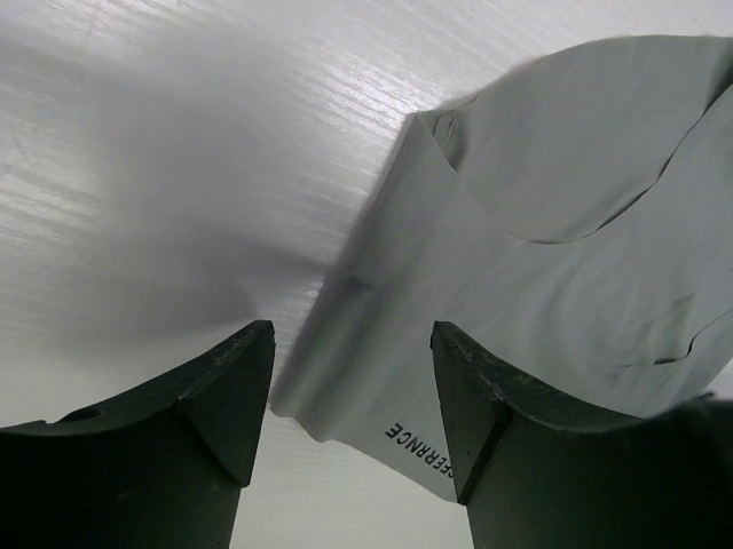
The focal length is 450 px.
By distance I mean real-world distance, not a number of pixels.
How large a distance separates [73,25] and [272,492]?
18.1 cm

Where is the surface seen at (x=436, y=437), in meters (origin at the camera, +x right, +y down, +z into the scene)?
(0.033, 0.078, 0.221)

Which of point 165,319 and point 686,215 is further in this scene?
point 686,215

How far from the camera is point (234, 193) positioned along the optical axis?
0.454 ft

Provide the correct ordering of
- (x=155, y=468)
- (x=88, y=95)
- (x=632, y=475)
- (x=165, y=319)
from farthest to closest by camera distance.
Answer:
(x=165, y=319), (x=88, y=95), (x=155, y=468), (x=632, y=475)

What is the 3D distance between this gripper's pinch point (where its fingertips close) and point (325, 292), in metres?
0.022

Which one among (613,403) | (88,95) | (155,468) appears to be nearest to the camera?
(155,468)

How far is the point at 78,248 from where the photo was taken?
0.128 metres

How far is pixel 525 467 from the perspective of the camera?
0.261ft

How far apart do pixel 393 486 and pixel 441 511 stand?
4.6 centimetres

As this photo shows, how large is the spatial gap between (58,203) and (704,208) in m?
0.277

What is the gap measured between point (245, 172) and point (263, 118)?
17mm

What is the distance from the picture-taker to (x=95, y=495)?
63 millimetres

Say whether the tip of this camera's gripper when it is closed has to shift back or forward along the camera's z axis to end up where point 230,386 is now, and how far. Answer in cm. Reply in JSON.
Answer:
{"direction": "back", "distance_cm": 3.2}

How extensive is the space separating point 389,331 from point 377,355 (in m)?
0.012

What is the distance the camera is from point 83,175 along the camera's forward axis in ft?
0.398

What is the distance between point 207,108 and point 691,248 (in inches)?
9.61

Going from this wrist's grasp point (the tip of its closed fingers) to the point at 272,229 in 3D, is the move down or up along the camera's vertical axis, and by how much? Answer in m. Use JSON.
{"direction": "up", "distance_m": 0.033}

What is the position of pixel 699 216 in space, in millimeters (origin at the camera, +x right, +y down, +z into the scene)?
(168, -33, 226)

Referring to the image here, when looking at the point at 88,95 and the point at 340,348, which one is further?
the point at 340,348

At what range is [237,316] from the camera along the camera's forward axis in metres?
0.156

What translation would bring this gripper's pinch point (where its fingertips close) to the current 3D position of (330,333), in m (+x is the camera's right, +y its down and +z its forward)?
(-0.009, 0.004, 0.023)

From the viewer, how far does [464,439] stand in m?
0.124

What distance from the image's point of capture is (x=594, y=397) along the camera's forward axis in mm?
260

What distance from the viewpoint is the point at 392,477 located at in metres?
0.221

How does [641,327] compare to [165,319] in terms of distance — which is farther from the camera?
[641,327]

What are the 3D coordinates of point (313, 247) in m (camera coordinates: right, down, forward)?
(-0.020, -0.012, 0.156)
